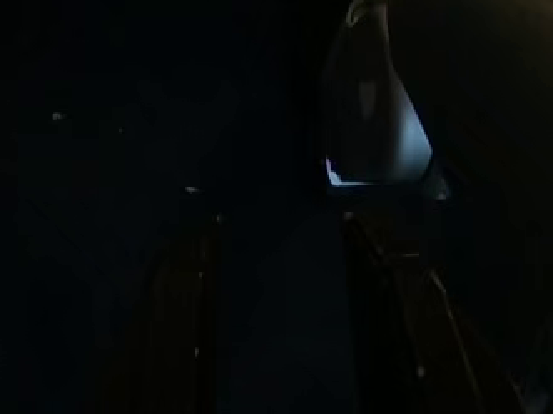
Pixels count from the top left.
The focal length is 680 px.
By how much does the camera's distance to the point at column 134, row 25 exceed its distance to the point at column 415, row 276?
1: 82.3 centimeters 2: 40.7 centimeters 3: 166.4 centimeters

2

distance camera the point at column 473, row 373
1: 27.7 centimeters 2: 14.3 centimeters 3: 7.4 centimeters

3

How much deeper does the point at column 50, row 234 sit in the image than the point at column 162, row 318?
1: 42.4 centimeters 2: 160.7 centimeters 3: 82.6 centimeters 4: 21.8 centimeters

1

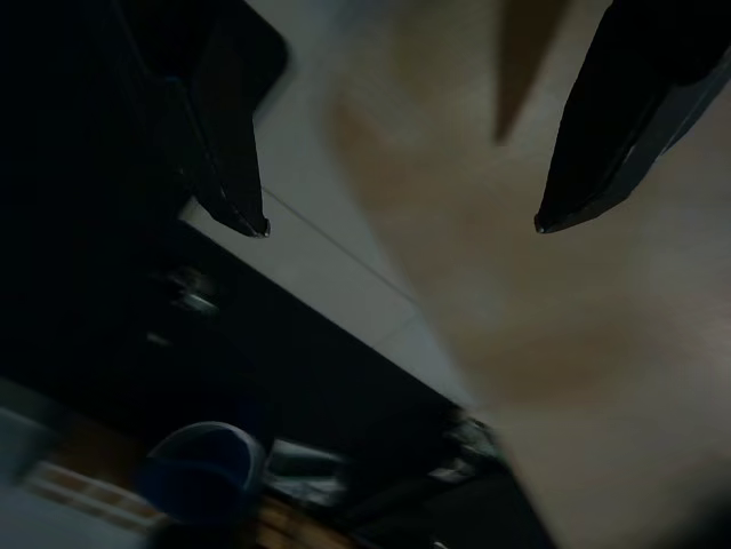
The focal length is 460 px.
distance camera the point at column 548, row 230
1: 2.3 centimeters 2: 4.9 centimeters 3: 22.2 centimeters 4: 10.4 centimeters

4

